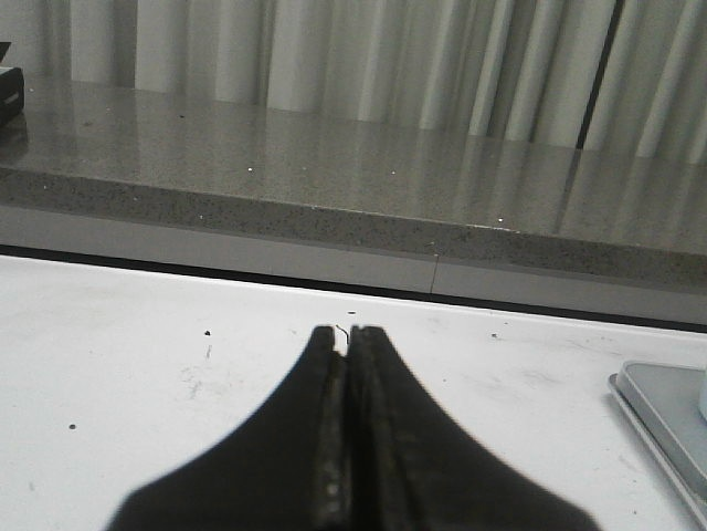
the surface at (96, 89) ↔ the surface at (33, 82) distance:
10.9 centimetres
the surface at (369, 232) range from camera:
57.3 centimetres
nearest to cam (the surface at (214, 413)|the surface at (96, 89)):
the surface at (214, 413)
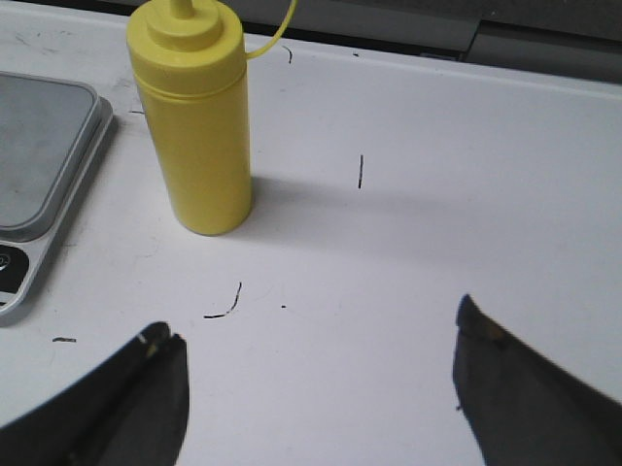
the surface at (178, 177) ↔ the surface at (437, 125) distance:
26.3 centimetres
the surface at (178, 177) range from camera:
31.4 centimetres
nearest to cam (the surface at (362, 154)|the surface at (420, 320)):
the surface at (420, 320)
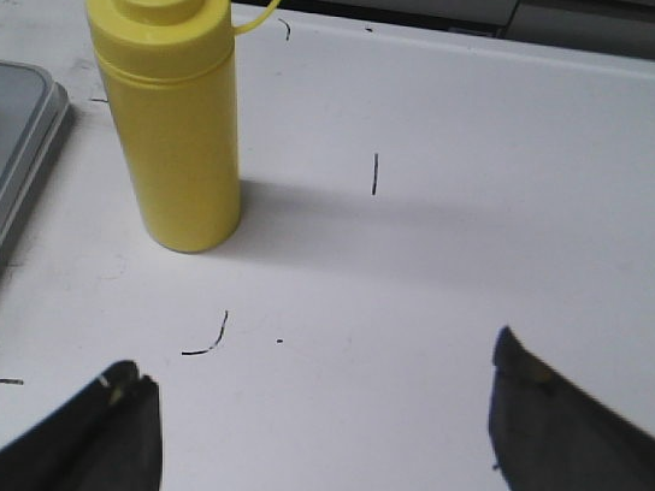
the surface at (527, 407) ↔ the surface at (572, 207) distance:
35.9 centimetres
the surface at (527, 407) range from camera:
9.9 centimetres
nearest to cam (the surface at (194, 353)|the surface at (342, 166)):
the surface at (194, 353)
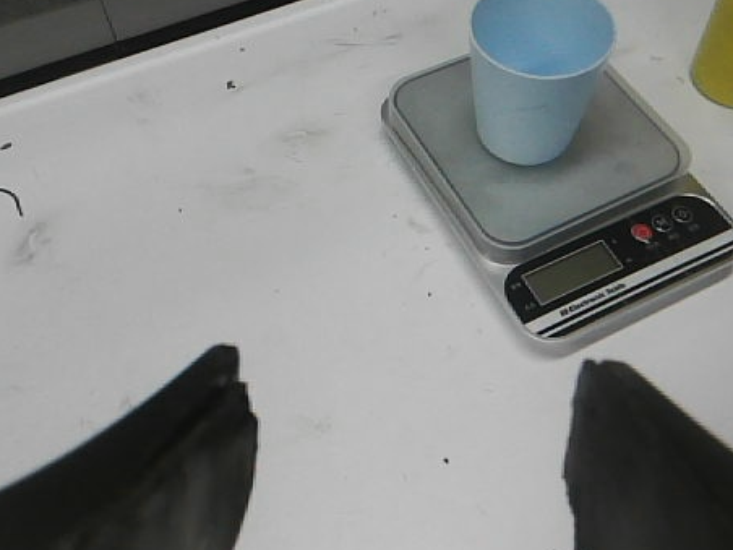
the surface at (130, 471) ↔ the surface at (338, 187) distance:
42.2 centimetres
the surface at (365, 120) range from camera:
52.9 centimetres
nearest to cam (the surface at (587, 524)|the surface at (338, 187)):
the surface at (587, 524)
